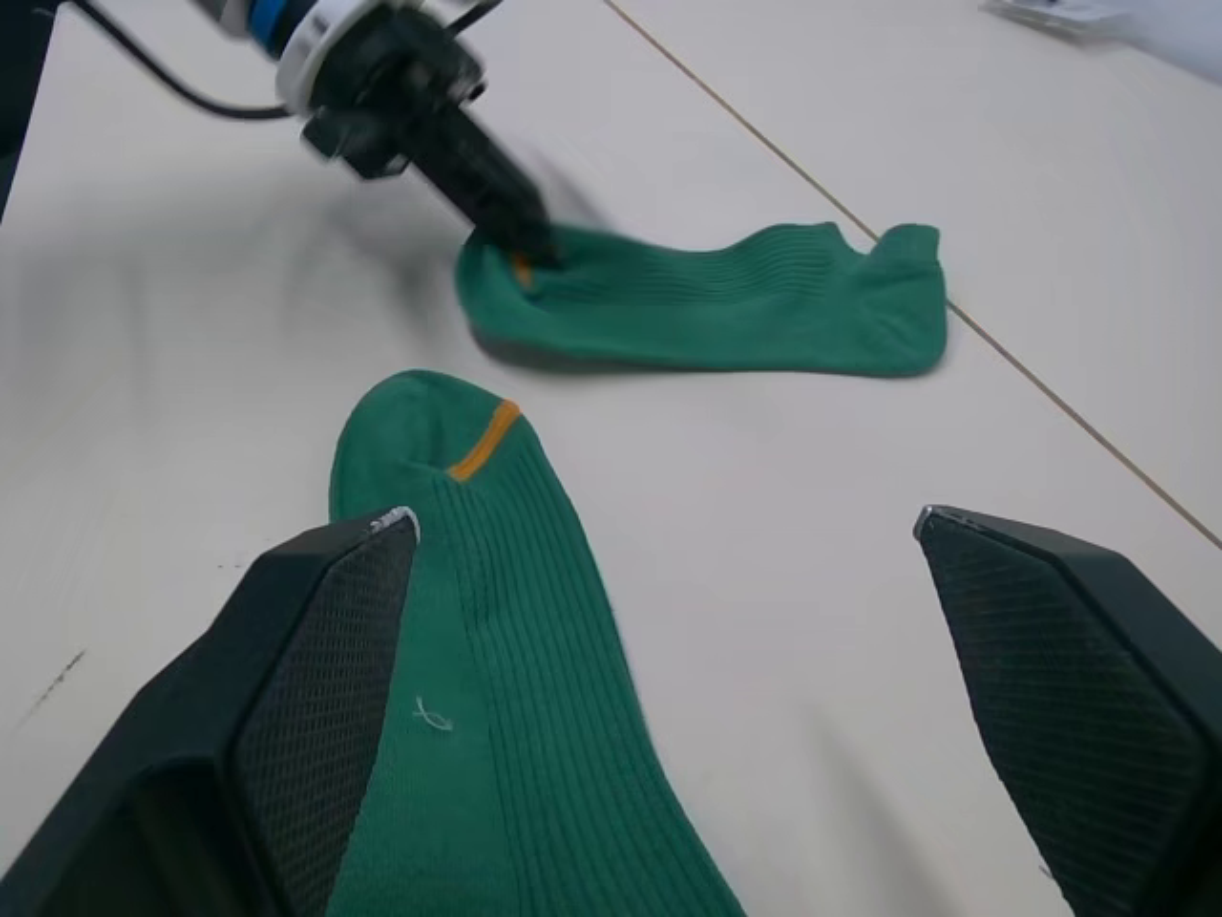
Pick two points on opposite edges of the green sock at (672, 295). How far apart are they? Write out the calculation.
Actual size ≈ 21.1 cm
Edges: (458, 291), (943, 301)
Size in pixels = √((943 - 458)² + (301 - 291)²) = 485 px
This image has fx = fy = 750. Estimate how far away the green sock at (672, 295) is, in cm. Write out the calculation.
Depth = focal length × actual size / size in pixels = 750 × 21.1 / 485 = 32.6 cm
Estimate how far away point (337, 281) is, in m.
0.305
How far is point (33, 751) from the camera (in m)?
0.176
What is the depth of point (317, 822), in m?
0.068
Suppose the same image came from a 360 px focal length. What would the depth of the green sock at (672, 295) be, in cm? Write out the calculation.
Depth = focal length × actual size / size in pixels = 360 × 21.1 / 485 = 15.7 cm
